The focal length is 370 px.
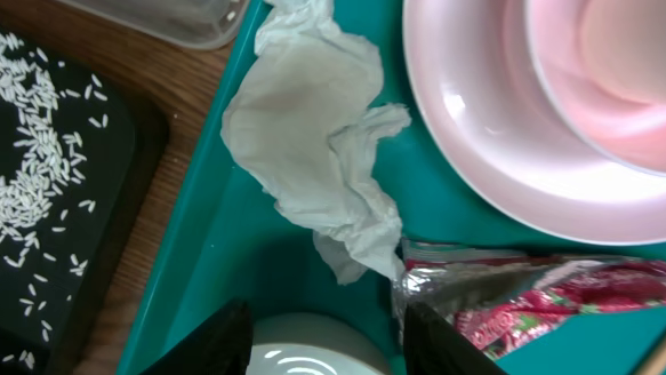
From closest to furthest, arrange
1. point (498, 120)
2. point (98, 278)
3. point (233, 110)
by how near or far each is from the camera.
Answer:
point (233, 110) < point (498, 120) < point (98, 278)

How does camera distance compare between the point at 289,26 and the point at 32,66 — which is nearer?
the point at 289,26

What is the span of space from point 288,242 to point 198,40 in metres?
0.10

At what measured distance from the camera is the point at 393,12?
0.543 ft

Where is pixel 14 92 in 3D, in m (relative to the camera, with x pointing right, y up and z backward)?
(-0.154, 0.046, -0.176)

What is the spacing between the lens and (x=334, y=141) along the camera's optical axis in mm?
141

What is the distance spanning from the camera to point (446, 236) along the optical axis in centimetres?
18.1

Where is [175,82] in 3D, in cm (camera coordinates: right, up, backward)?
(-7.6, 5.0, -17.7)

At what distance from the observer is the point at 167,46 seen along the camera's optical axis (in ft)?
0.57

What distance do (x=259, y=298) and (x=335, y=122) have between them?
10.2 centimetres

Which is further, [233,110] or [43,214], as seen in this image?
[43,214]

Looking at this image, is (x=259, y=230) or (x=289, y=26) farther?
(x=259, y=230)

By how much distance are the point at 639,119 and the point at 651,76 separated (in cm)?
4.6

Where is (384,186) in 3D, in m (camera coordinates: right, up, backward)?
(0.025, 0.000, -0.179)

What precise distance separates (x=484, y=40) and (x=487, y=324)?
12.3 centimetres

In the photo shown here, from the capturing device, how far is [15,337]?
200mm

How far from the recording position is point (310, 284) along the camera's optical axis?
18.6 cm

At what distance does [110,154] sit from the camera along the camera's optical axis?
0.591 ft

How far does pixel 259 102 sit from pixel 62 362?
0.17 metres

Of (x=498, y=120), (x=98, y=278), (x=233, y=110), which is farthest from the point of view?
(x=98, y=278)

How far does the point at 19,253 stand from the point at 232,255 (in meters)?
0.11

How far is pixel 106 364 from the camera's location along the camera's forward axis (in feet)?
0.66

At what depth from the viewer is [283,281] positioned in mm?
187
